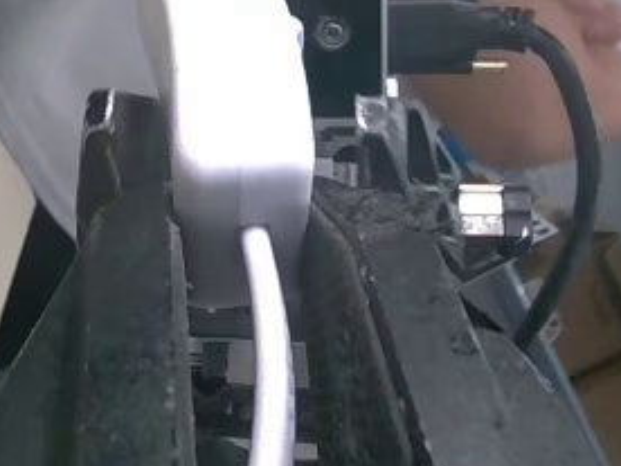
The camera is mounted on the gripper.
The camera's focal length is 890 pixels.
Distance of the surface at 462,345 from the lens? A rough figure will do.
7cm
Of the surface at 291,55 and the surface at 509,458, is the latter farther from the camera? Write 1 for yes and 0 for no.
0
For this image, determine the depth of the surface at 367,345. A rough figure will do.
7cm
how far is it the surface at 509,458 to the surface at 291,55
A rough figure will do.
5cm
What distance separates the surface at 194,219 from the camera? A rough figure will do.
9cm
